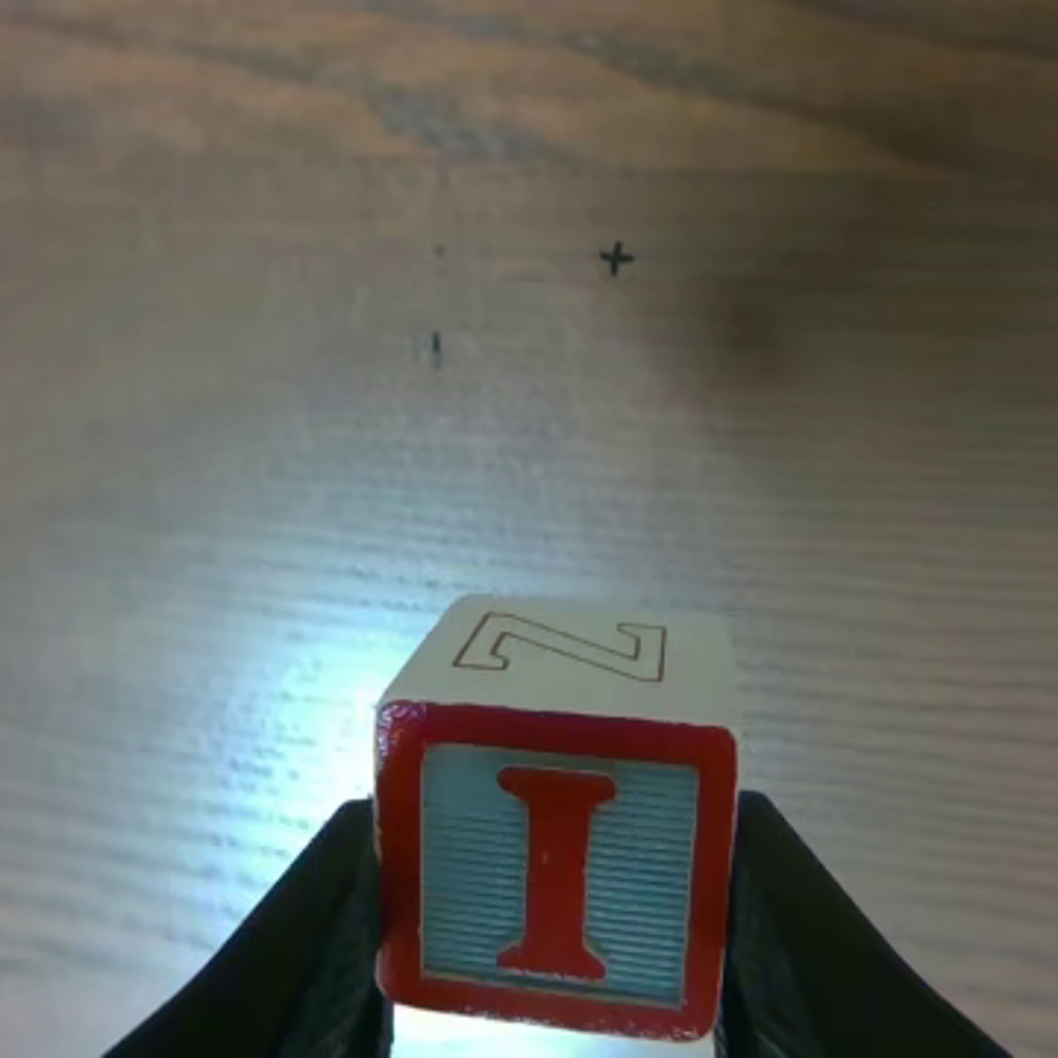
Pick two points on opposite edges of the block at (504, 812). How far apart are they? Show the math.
Physical size ≈ 3.0 cm
Endpoints: (376, 802), (734, 830)
Apparent size = √((734 − 376)² + (830 − 802)²) = 359 px
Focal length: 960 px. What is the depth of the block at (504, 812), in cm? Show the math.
Depth = focal length × physical size / apparent size = 960 × 3.0 / 359 = 8.0 cm
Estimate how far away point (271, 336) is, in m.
0.189
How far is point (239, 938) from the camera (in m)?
0.068
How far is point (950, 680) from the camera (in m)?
0.181
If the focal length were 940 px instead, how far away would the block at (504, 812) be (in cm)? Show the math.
Depth = focal length × physical size / apparent size = 940 × 3.0 / 359 = 7.9 cm
